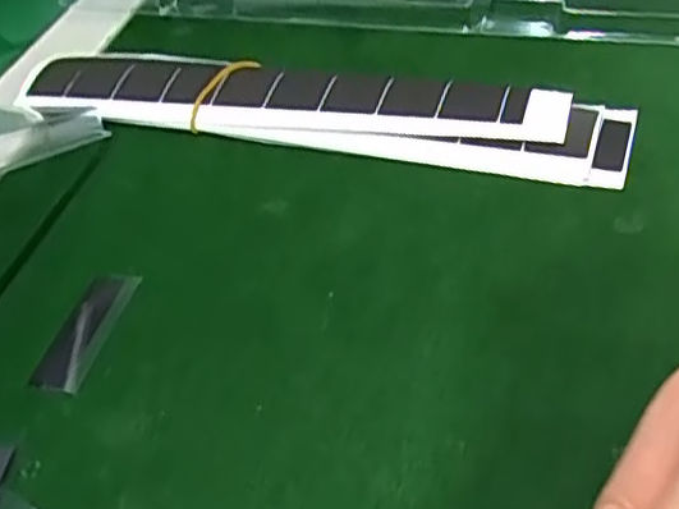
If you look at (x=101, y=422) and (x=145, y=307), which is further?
(x=145, y=307)

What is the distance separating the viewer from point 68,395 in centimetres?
24.3

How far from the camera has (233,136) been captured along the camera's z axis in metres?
0.337

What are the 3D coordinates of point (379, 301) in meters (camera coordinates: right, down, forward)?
(0.013, 0.015, 0.255)

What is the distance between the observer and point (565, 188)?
286 millimetres

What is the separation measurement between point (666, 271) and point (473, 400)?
8.3 cm

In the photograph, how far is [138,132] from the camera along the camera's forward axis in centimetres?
34.5

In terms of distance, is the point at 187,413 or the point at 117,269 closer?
the point at 187,413

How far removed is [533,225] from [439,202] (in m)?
0.036

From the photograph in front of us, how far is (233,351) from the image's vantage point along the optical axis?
247mm

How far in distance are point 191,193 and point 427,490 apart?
161mm

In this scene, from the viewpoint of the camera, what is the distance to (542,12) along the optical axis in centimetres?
38.5

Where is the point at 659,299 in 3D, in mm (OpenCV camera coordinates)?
(101, 14, 242)

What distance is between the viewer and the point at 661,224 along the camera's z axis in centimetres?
26.5

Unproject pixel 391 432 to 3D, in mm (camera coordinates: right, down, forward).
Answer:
(15, 50, 217)

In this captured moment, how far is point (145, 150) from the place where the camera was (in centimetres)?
33.4

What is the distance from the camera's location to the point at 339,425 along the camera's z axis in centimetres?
22.1

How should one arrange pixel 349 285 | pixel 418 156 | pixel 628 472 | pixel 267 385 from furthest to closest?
pixel 418 156, pixel 349 285, pixel 267 385, pixel 628 472

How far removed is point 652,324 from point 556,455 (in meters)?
0.060

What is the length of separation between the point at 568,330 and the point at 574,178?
0.077 meters

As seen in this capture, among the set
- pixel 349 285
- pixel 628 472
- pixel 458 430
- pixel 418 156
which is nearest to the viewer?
pixel 628 472

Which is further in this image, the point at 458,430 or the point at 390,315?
the point at 390,315

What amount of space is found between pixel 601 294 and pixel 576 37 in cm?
17.3
